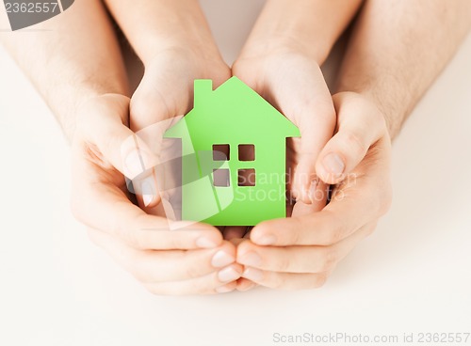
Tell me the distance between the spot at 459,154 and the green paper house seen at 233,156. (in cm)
Approximately 21.1 cm.
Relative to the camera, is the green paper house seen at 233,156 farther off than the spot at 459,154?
No.
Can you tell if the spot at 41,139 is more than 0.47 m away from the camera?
Yes.
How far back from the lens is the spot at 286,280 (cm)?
Approximately 65.3 cm.
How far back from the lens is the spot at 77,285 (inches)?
Approximately 27.4 in.
